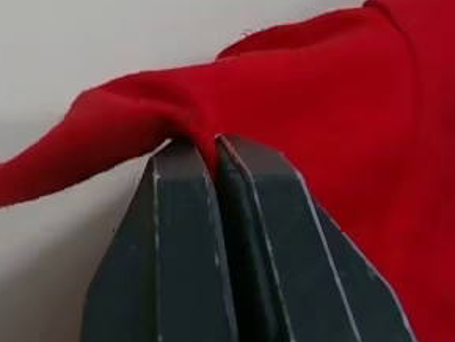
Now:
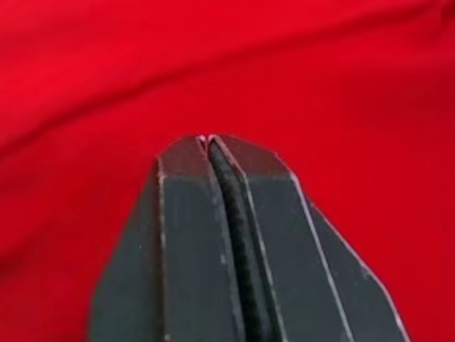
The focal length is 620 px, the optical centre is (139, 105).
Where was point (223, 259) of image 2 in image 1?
on the gripper
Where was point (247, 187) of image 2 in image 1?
on the gripper
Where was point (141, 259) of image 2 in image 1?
on the gripper
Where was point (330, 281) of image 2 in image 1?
on the gripper
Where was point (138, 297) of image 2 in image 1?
on the gripper
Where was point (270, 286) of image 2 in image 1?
on the gripper
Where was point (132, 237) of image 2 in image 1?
on the gripper
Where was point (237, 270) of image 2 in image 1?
on the gripper
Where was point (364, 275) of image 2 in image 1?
on the gripper
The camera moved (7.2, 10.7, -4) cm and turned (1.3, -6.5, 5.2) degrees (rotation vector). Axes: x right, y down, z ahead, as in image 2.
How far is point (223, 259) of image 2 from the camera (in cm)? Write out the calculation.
In image 1: it moves with the camera, so can't triangulate
Depth by eye ≈ 6.2 cm
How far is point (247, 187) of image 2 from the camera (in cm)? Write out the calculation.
In image 1: it moves with the camera, so can't triangulate
Depth by eye ≈ 7.1 cm
